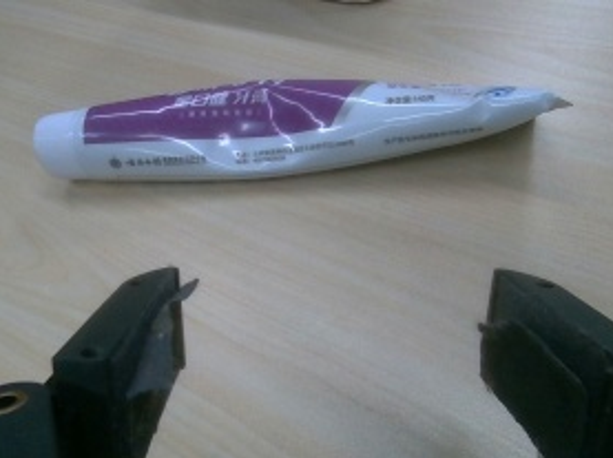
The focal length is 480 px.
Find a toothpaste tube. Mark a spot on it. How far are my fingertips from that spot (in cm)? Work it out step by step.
Where the fingertips would meet: pixel (327, 293), depth ≈ 11.2 cm
Toothpaste tube: pixel (255, 129), depth ≈ 18.3 cm
Ahead = object depth - fingertip depth = 18.3 - 11.2 = 7.1 cm
Right of the fingertips ≈ -2.1 cm
Down from the fingertips ≈ -5.8 cm
Distance = √(ahead² + right² + down²) = √(7.1² + (-2.1)² + (-5.8)²) = 9.4 cm
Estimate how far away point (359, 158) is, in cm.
18.0
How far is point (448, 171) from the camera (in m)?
0.18
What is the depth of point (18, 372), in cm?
16.6
